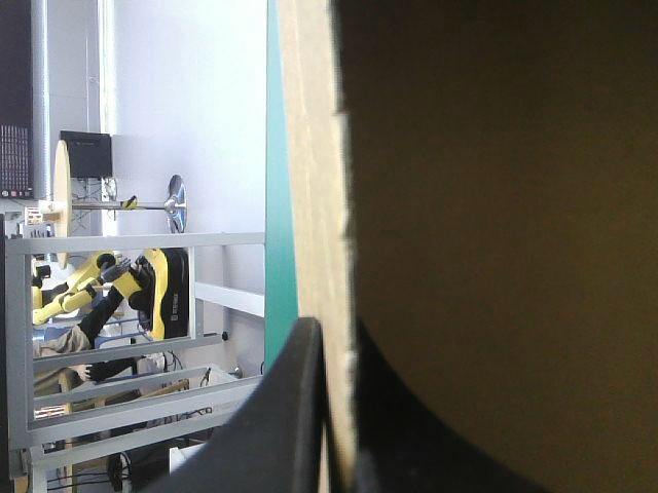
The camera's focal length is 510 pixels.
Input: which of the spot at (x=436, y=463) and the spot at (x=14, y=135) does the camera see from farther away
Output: the spot at (x=14, y=135)
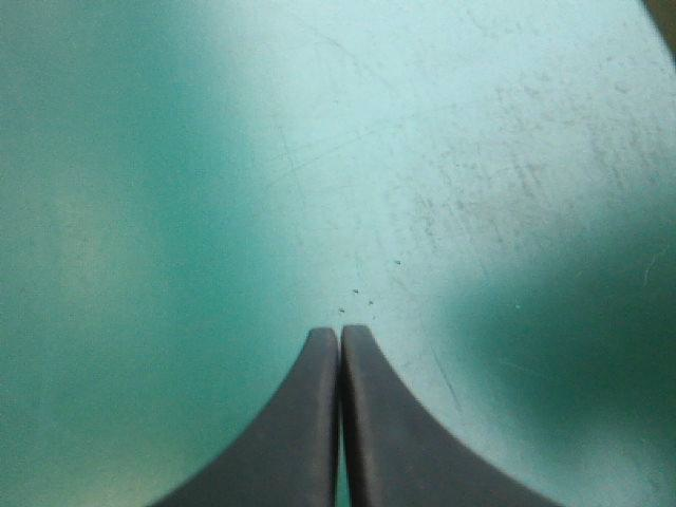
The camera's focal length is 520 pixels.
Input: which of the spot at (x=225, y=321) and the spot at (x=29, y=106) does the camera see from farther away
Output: the spot at (x=29, y=106)
